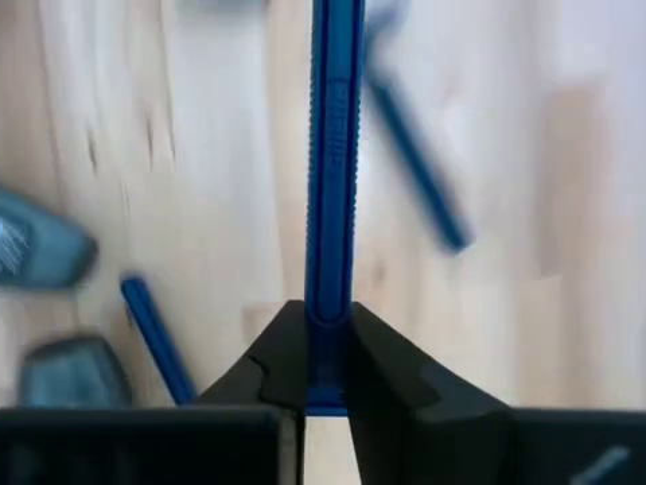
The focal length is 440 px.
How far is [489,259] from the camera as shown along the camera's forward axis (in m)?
0.222

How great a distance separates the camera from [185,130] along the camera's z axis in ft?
0.650

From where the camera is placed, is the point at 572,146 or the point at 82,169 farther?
the point at 572,146

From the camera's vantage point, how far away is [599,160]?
8.93 inches

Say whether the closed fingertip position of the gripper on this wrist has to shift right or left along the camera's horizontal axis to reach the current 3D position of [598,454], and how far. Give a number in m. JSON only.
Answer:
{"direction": "right", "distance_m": 0.022}

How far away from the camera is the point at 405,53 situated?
210 mm

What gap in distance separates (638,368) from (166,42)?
11.10 inches

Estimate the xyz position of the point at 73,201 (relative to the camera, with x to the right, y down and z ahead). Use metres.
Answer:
(-0.116, -0.019, 0.193)

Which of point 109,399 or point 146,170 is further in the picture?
point 146,170

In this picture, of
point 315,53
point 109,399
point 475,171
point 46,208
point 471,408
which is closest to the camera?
point 471,408

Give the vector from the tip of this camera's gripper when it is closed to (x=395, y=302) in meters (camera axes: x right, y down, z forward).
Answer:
(0.034, 0.010, 0.107)

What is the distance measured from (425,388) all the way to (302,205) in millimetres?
150

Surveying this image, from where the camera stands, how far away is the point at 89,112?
192 mm

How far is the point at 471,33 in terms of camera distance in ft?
0.703

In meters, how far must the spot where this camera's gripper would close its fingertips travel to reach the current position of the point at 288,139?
0.118

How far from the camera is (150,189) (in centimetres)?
19.7

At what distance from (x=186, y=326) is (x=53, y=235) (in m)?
0.071

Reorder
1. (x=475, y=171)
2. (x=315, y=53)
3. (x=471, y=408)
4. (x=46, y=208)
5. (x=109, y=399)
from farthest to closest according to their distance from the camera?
(x=475, y=171) → (x=46, y=208) → (x=109, y=399) → (x=315, y=53) → (x=471, y=408)

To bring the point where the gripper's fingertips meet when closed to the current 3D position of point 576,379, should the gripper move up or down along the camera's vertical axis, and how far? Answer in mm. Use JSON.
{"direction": "down", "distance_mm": 50}

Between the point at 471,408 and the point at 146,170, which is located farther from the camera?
the point at 146,170

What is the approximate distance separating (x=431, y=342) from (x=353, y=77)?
165 mm

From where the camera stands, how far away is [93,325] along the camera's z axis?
0.197m

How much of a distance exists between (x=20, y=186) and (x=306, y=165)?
0.435 ft

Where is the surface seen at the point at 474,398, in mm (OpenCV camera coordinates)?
(21, 22, 63)

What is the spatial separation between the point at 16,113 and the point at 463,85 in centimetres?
20.9

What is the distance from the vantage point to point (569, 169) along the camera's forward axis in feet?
0.738

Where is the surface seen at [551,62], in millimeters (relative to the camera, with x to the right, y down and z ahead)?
(109, -86, 220)
